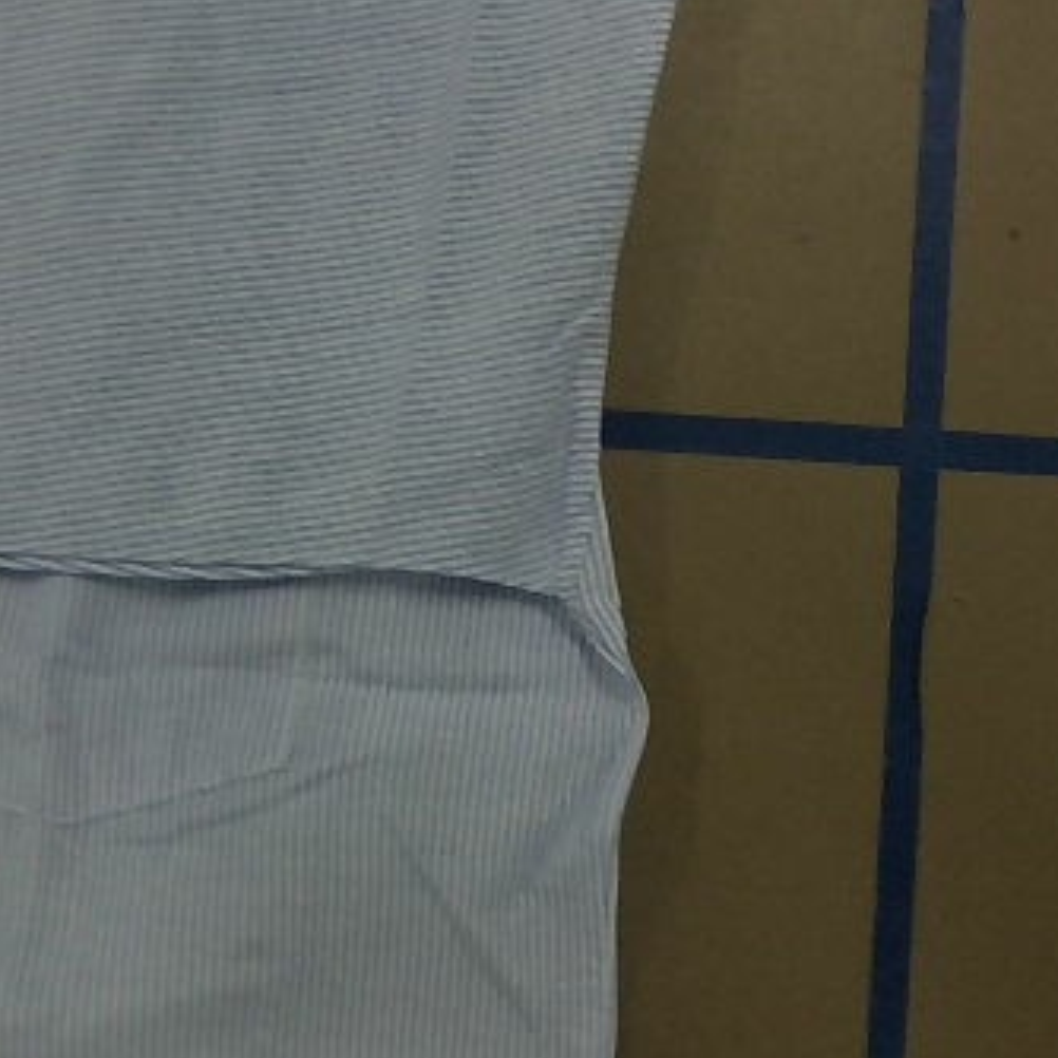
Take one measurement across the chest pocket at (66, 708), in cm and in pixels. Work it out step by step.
Actual size ≈ 5.7 cm
Edge pixels: (62, 821), (72, 578)
Apparent size = √((72 − 62)² + (821 − 578)²) = 243 px
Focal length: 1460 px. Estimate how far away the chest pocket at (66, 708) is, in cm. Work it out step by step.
Depth = focal length × actual size / apparent size = 1460 × 5.7 / 243 = 34.2 cm
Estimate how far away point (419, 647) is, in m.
0.354
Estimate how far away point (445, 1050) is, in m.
0.350
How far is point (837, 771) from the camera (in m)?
0.363
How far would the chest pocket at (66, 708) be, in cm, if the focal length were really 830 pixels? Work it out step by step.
Depth = focal length × actual size / apparent size = 830 × 5.7 / 243 = 19.5 cm
